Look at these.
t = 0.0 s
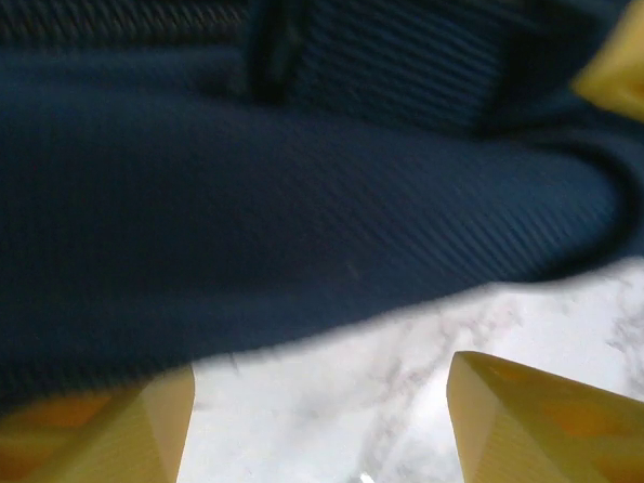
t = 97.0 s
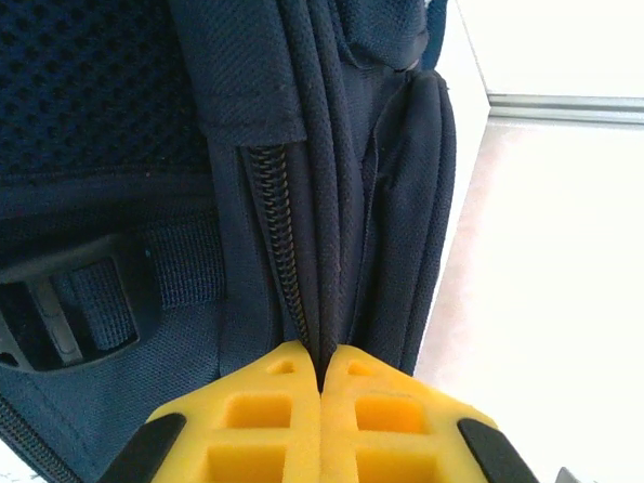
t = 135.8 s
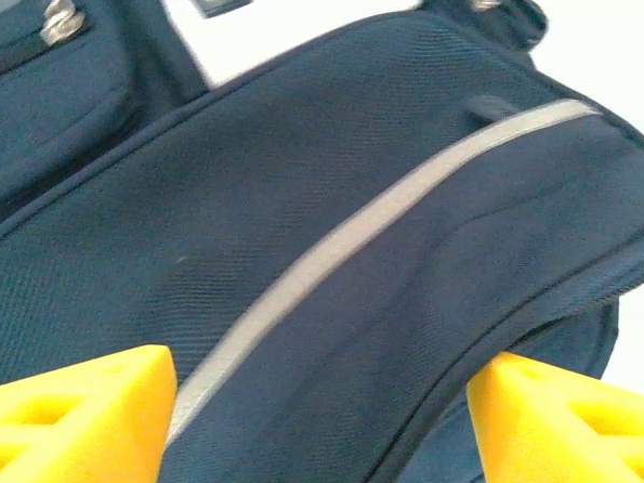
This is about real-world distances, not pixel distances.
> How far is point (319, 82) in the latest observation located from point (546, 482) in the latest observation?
approx. 15.3 cm
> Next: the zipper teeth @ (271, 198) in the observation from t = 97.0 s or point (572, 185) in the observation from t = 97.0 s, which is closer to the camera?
the zipper teeth @ (271, 198) in the observation from t = 97.0 s
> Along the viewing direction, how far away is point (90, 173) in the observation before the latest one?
approx. 10.2 cm
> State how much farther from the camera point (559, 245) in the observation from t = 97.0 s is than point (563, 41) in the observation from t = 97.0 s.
approx. 8.7 cm
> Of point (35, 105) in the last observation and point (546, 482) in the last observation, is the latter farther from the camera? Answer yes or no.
no
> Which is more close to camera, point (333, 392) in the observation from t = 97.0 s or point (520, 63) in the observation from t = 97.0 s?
point (333, 392) in the observation from t = 97.0 s
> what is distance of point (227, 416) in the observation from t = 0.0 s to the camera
approx. 17.6 cm
